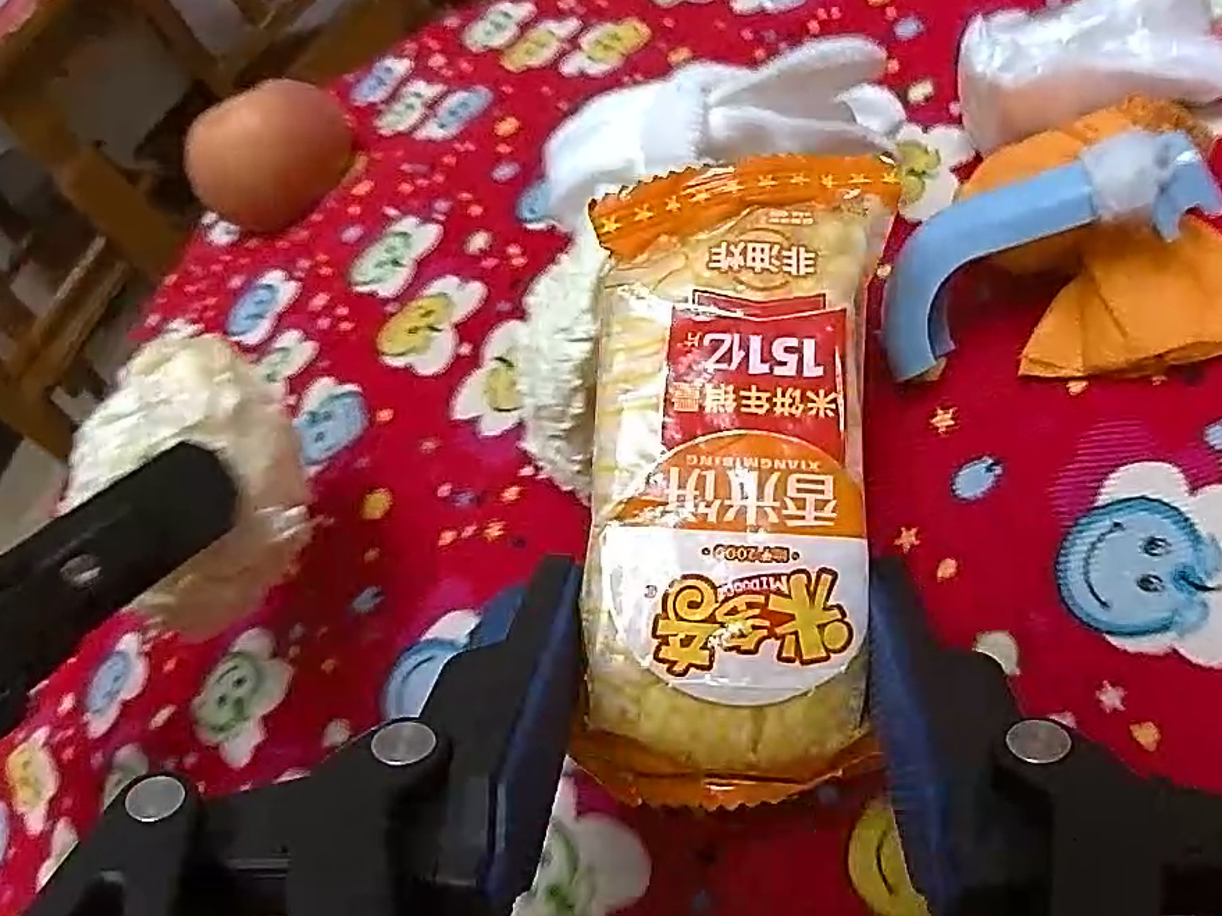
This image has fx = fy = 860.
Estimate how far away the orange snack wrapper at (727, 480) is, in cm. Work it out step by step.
Actual size ≈ 3.6 cm
Endpoints: (594, 476), (862, 485)
Size in the image = sqrt((862 - 594)^2 + (485 - 476)^2) = 268 px
Depth = focal length * actual size / size in the image = 860 * 3.6 / 268 = 11.6 cm
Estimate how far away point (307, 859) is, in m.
0.058
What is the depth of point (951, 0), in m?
0.256
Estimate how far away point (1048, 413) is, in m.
0.156
